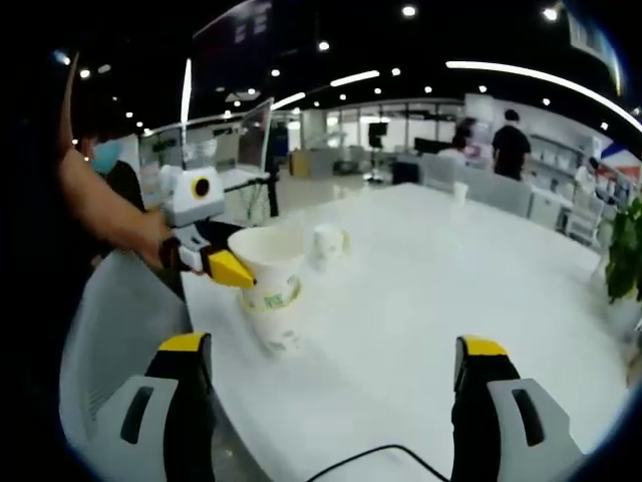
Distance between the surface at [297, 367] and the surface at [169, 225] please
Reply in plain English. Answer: distance from the surface at [297, 367] to the surface at [169, 225] is roughly 0.256 m
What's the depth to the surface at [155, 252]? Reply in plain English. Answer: The image puts the surface at [155, 252] at a depth of 0.232 m.
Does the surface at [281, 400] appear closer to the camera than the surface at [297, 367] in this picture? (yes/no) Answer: yes
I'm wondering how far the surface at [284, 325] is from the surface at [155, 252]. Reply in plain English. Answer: In the real scene, the surface at [155, 252] and the surface at [284, 325] are separated by 0.214 m, point to point.
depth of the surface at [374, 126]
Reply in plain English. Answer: The distance between the lens and the surface at [374, 126] is 4.683 m.
